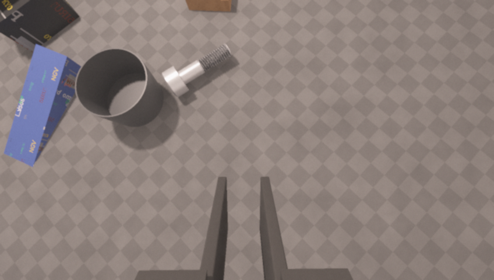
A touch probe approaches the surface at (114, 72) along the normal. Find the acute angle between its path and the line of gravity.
85 deg
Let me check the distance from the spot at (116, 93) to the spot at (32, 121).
0.119 m
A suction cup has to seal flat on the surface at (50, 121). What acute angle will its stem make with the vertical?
89 deg
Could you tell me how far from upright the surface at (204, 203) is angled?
90 deg
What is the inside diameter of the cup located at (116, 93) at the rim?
0.085 m
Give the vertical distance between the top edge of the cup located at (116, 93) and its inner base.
0.057 m
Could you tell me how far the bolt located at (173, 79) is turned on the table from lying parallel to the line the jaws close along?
32 deg
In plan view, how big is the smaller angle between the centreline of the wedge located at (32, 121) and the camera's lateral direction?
67 deg
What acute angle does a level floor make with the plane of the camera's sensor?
12 deg
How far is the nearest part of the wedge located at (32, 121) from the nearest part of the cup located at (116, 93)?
0.050 m
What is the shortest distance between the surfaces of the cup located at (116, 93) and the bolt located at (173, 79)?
0.010 m
